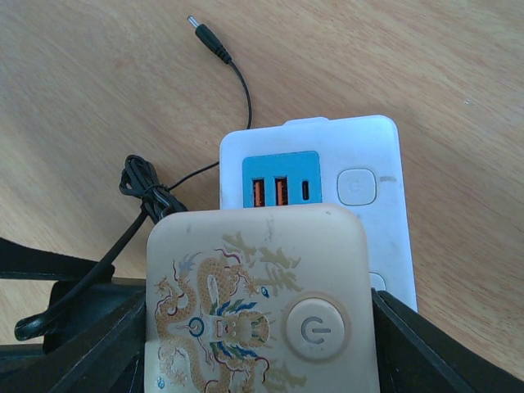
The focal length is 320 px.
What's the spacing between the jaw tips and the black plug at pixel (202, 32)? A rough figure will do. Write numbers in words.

seventeen centimetres

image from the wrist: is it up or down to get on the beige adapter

up

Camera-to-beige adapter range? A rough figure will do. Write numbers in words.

seven centimetres

